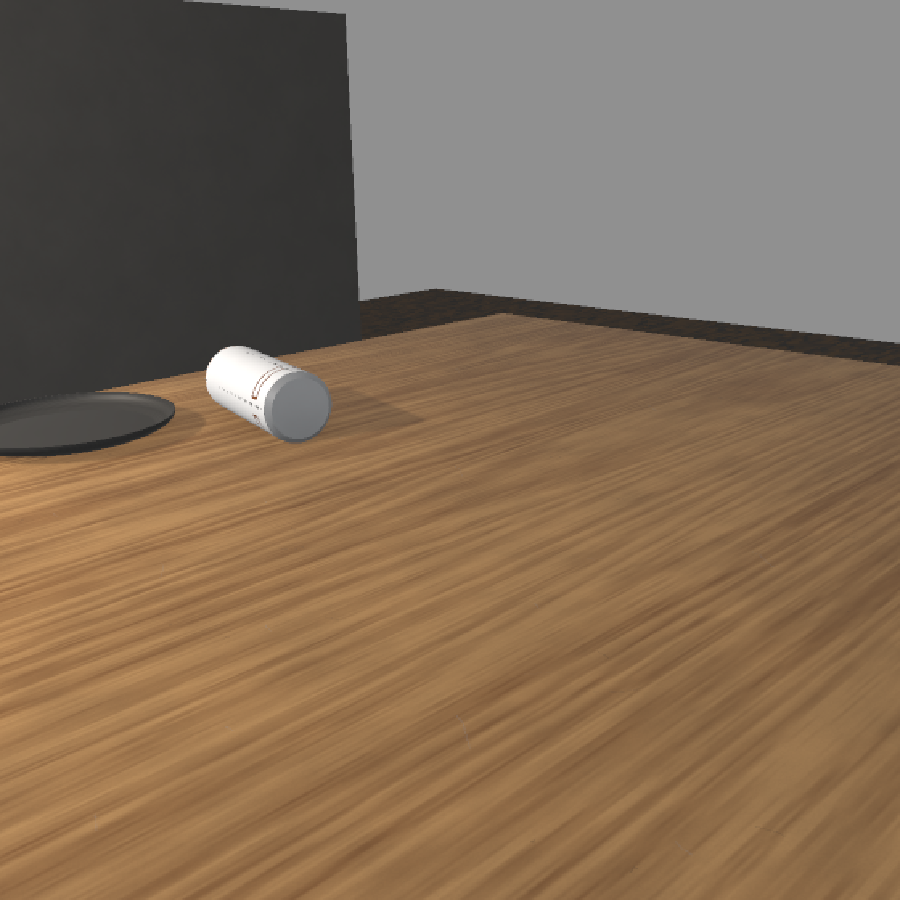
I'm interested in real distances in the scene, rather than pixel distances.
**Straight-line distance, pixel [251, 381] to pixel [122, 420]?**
5.0 in

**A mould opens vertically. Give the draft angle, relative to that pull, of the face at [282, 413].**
0°

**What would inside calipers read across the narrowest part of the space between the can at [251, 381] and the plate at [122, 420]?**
1.2 in

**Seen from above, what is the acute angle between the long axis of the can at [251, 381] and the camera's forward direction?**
32°

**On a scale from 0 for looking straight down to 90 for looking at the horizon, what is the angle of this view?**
73°

